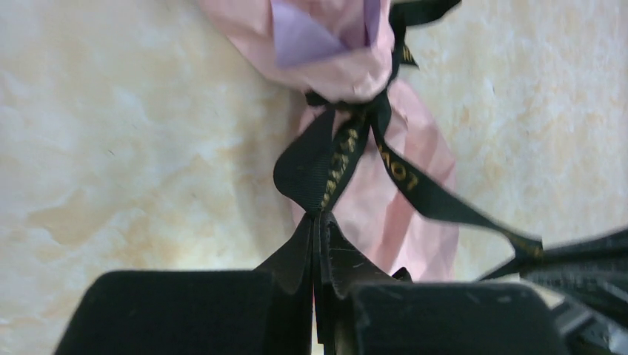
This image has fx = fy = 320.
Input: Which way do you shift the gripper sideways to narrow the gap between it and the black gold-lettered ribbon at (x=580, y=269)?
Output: right
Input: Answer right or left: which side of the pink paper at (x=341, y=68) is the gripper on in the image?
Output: left
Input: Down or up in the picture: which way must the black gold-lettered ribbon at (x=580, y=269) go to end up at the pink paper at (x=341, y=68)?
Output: up
